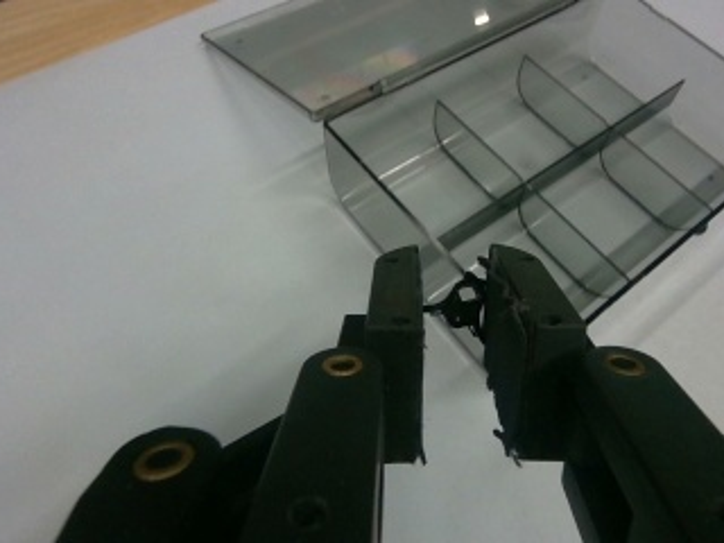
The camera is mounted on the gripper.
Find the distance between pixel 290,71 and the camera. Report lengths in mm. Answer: 272
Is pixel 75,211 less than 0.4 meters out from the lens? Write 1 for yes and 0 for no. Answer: 1
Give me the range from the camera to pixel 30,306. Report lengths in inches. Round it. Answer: 8
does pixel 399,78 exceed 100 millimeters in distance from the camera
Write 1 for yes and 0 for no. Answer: 1
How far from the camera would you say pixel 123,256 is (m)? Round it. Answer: 0.22
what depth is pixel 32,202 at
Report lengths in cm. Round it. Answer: 23
